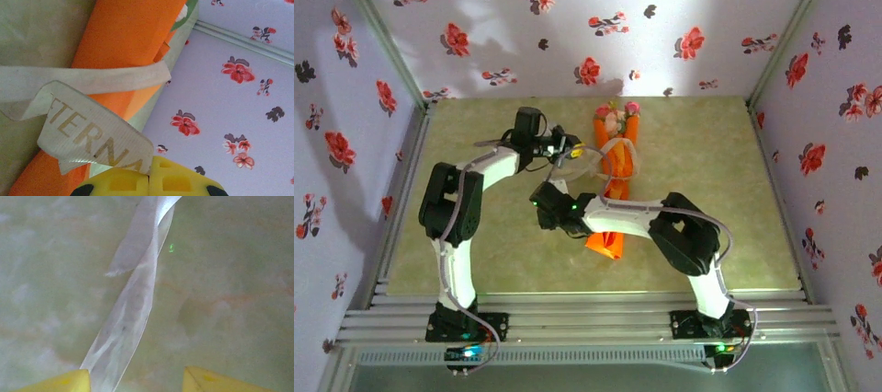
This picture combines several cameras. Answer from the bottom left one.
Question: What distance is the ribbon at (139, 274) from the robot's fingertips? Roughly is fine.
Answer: 6 cm

